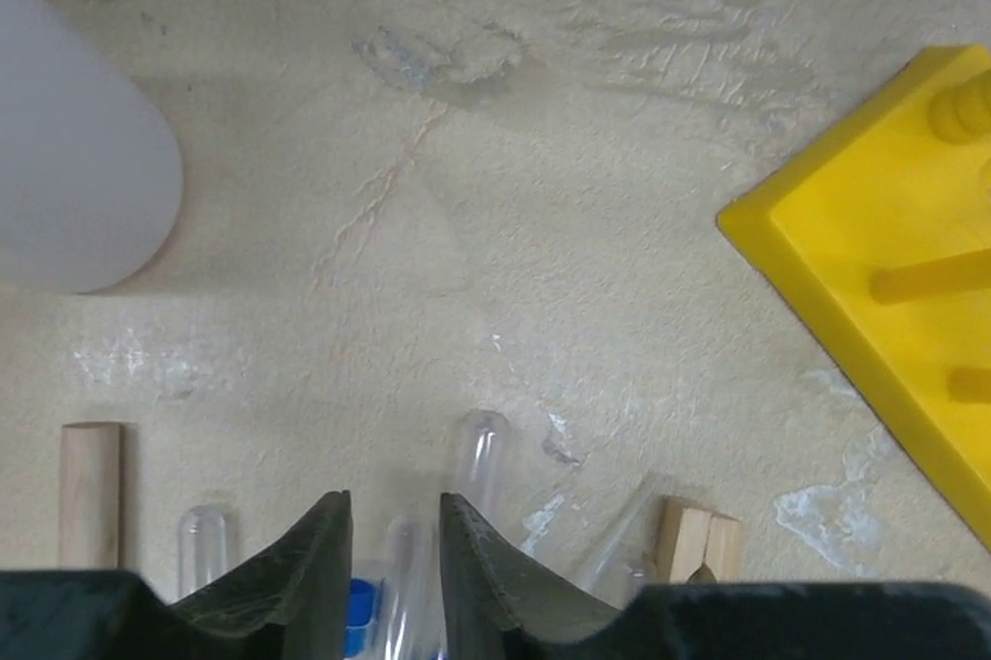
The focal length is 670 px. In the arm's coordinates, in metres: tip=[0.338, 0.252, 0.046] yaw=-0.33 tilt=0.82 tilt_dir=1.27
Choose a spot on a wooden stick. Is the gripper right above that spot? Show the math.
Wooden stick: at (92, 438)
Going straight down, the gripper lands at: (398, 487)
Offset right in the image ≈ -0.077 m
Offset up in the image ≈ 0.014 m
Image right, in the arm's axes = (cos(yaw), sin(yaw)) = (cos(-0.33), sin(-0.33)) = (0.946, -0.324)
Image up, in the arm's axes = (-sin(yaw), cos(yaw)) = (0.324, 0.946)
Move = offset right * image right + offset up * image up = -0.077 * (0.946, -0.324) + 0.014 * (0.324, 0.946) = (-0.068, 0.038) m
New position = tip + move = (0.338, 0.252) + (-0.068, 0.038) = (0.270, 0.290) m
Distance to move = sqrt((-0.068)^2 + 0.038^2) = 0.078 m
Lined up (within 0.02 m)? 0.078 >= 0.02, so no
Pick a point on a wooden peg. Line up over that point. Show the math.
Wooden peg: at (700, 535)
Going straight down, the gripper lands at: (398, 487)
Offset right in the image ≈ 0.080 m
Offset up in the image ≈ -0.013 m
Image right, in the arm's axes = (cos(yaw), sin(yaw)) = (cos(-0.33), sin(-0.33)) = (0.946, -0.324)
Image up, in the arm's axes = (-sin(yaw), cos(yaw)) = (0.324, 0.946)
Move = offset right * image right + offset up * image up = 0.080 * (0.946, -0.324) + (-0.013) * (0.324, 0.946) = (0.071, -0.038) m
New position = tip + move = (0.338, 0.252) + (0.071, -0.038) = (0.409, 0.214) m
Distance to move = sqrt(0.071^2 + (-0.038)^2) = 0.081 m
Already lined up (within 0.02 m)? 0.081 >= 0.02, so no
